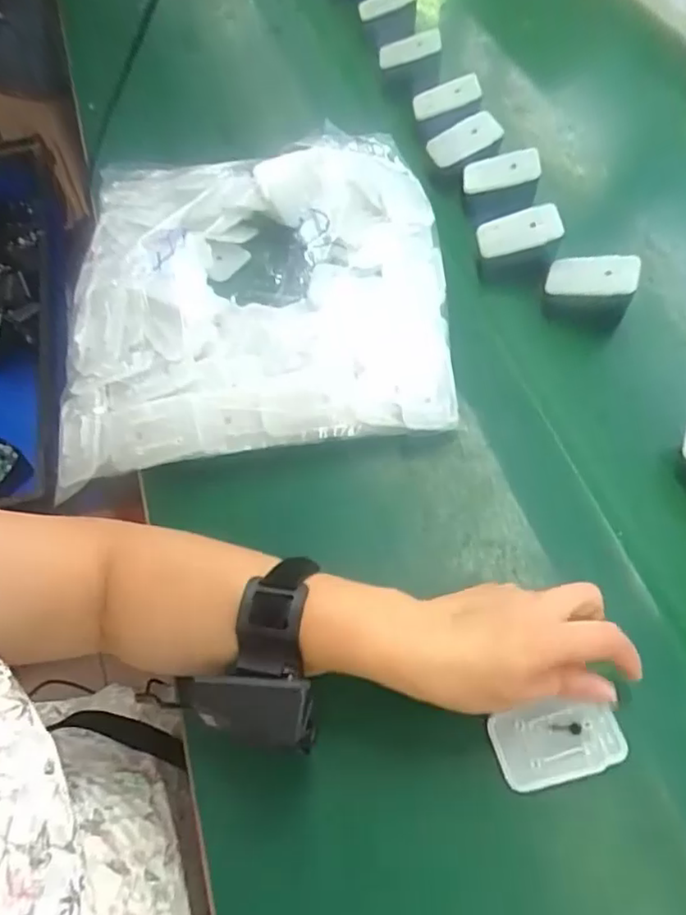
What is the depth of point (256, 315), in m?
0.473
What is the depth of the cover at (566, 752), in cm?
35.0
